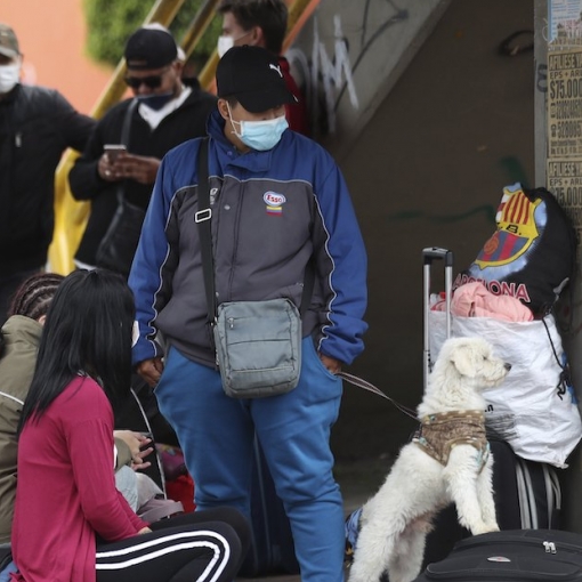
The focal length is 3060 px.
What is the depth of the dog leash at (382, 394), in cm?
1115.6
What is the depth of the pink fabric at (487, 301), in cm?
1045.3
